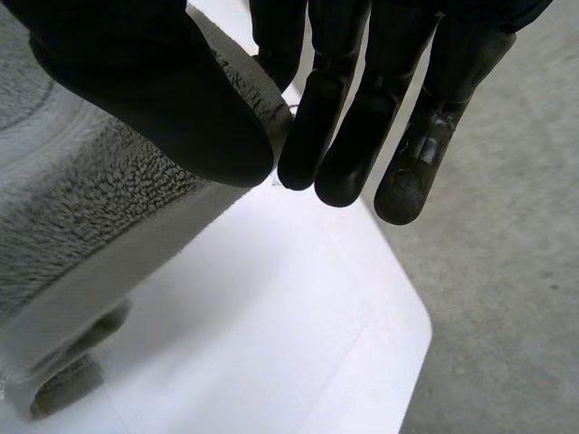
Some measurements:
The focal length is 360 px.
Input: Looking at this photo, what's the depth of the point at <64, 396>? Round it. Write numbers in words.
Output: twenty-three centimetres
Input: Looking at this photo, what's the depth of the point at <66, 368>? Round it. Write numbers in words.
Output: twenty-three centimetres
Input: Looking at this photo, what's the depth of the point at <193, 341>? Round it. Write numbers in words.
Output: thirty-one centimetres
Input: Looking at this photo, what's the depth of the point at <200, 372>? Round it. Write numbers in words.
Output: thirty centimetres
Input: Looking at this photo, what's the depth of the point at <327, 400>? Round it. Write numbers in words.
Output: thirty-nine centimetres
